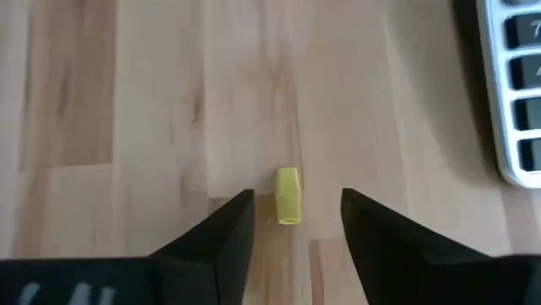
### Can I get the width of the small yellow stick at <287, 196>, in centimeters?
approx. 1.1 cm

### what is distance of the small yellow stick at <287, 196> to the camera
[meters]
approx. 0.119 m

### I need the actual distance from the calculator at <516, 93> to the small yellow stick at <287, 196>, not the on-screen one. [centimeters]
approx. 10.6 cm

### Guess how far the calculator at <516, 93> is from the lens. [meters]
approx. 0.114 m

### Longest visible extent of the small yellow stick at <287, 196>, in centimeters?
approx. 2.5 cm

